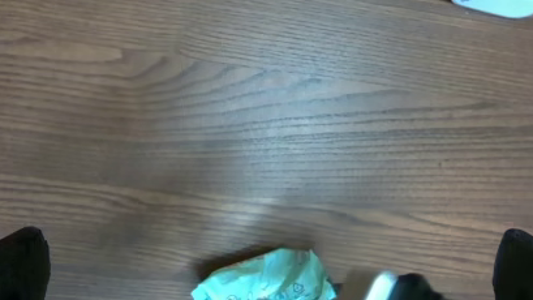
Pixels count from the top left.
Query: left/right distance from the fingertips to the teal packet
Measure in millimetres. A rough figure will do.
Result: left: 3 millimetres
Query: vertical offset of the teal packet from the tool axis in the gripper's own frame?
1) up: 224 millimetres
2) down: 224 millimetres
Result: 2
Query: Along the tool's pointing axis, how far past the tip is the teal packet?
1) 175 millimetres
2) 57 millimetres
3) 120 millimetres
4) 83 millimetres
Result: 1
